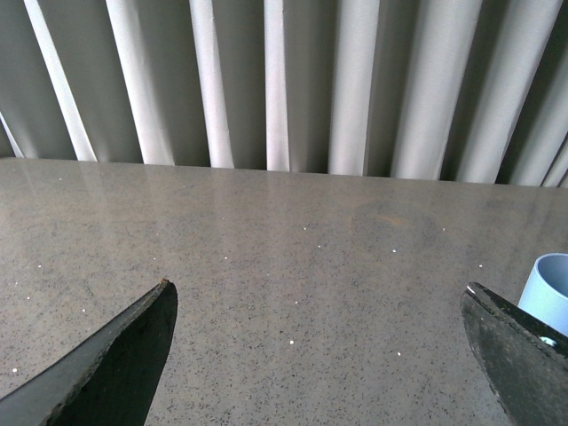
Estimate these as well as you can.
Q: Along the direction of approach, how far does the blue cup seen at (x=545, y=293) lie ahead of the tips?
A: 15.7 centimeters
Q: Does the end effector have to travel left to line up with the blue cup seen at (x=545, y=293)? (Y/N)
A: N
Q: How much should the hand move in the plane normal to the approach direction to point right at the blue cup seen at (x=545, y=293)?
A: right by 22.3 centimeters, then down by 14.3 centimeters
